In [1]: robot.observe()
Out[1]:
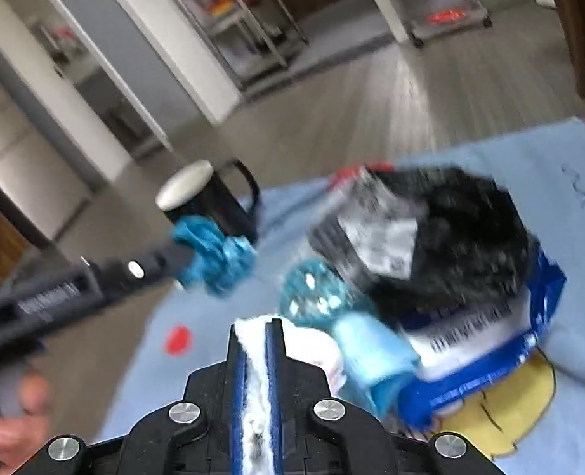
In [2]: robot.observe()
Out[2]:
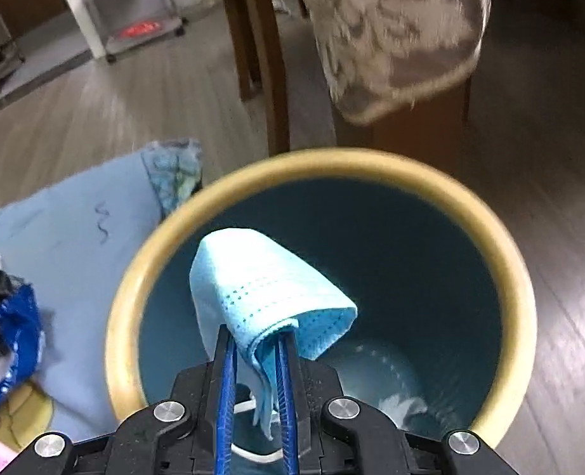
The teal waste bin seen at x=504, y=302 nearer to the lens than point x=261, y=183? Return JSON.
{"value": true}
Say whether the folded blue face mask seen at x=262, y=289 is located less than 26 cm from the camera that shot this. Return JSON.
{"value": true}
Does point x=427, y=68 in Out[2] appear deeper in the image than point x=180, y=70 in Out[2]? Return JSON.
{"value": false}
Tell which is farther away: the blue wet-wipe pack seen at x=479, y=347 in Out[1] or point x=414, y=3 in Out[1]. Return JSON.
{"value": "point x=414, y=3 in Out[1]"}
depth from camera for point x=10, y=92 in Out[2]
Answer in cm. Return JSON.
{"value_cm": 161.0}
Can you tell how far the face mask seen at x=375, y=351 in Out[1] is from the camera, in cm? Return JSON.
{"value_cm": 20.0}
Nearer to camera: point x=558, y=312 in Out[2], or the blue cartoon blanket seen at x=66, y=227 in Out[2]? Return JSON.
{"value": "blue cartoon blanket seen at x=66, y=227 in Out[2]"}
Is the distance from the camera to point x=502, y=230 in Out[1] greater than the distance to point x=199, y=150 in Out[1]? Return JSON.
{"value": false}
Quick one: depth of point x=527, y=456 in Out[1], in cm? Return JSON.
{"value_cm": 17.1}
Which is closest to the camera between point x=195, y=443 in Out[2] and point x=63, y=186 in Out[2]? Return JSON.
{"value": "point x=195, y=443 in Out[2]"}
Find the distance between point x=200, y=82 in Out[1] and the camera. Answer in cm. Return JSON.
{"value_cm": 208.9}
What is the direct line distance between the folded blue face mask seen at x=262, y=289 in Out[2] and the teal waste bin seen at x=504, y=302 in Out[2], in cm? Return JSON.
{"value_cm": 16.3}
